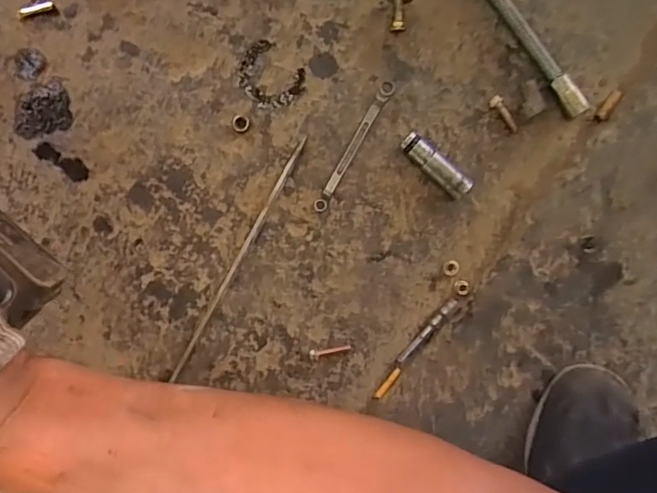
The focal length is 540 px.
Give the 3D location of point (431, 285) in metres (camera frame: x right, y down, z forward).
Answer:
(0.105, 0.040, 0.559)

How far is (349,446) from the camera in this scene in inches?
9.64

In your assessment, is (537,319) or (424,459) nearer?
(424,459)

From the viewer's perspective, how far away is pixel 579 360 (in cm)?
53.8

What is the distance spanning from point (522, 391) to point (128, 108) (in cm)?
47.8

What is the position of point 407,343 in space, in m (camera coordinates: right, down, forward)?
(0.080, 0.098, 0.556)

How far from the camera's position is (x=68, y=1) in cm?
51.7

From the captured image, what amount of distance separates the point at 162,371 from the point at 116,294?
0.301 ft

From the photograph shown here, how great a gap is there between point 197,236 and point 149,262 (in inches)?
2.17

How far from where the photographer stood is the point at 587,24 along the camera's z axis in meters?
0.537

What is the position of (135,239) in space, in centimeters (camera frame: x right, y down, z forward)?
(-19.5, -0.7, 53.5)

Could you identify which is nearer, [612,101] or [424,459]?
[424,459]

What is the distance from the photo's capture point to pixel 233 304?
546 millimetres

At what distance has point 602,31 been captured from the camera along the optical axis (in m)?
0.537

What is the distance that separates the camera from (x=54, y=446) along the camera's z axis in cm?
22.7

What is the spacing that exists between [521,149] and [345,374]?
28.5 cm

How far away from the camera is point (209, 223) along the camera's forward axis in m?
0.540

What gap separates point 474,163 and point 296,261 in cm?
20.2

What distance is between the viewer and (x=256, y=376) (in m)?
0.554

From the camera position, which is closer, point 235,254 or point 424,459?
point 424,459

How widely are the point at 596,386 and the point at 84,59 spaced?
0.572 m
